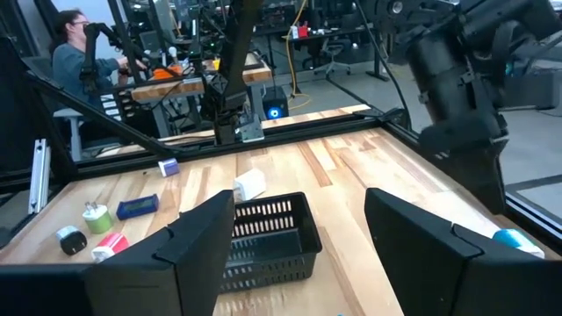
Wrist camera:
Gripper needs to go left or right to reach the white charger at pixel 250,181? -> left
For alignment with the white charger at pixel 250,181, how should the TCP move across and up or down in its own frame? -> left by 58 mm, down by 149 mm
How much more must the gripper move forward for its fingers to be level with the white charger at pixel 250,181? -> 333 mm
